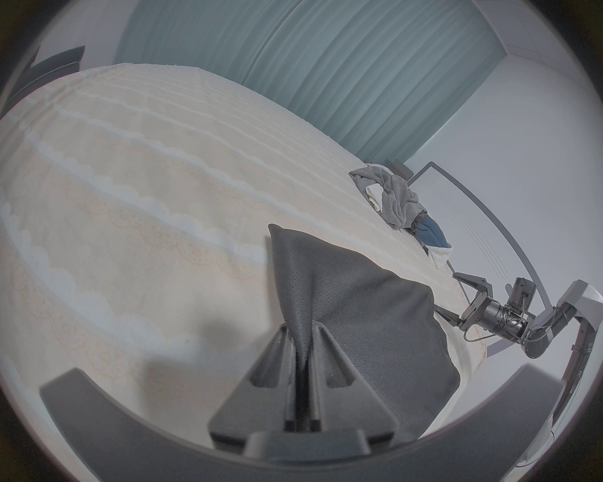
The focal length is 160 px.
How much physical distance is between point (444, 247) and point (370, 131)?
4.203 feet

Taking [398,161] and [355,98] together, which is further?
[398,161]

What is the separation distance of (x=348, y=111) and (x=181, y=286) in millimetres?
1632

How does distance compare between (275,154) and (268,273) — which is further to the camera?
(275,154)

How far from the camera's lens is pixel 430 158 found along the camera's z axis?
1177mm

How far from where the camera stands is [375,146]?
135.9cm

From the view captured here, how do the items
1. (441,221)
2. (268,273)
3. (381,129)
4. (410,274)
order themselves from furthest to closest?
(381,129) > (441,221) > (410,274) > (268,273)

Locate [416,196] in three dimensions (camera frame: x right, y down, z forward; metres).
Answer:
(0.388, -0.149, 0.461)

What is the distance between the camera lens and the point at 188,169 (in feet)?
0.43

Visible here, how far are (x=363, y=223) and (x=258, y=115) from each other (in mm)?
411

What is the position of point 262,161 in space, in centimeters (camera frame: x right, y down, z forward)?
(-5.6, -11.8, 22.2)

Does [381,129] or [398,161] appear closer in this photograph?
[381,129]

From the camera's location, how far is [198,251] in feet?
0.32

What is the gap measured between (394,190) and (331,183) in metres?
0.23

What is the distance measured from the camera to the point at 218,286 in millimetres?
92

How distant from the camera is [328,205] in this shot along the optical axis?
0.845 feet

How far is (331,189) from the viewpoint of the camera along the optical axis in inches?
12.28

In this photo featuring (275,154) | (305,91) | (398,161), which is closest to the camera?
(275,154)

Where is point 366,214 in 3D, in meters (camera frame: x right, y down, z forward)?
(0.146, -0.061, 0.344)

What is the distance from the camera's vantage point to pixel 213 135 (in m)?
0.19

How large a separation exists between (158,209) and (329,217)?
20.0 centimetres

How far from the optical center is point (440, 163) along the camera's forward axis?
3.509 ft

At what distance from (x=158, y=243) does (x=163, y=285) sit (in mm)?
29
